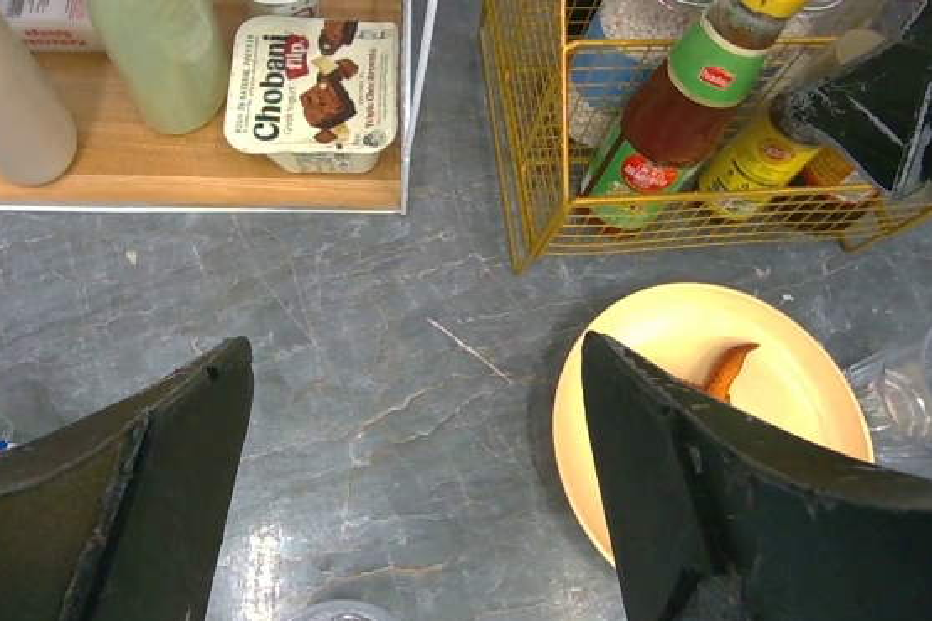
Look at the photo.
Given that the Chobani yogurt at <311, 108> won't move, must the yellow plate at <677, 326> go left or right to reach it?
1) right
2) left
2)
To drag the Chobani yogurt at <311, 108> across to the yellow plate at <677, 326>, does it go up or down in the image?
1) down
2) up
1)
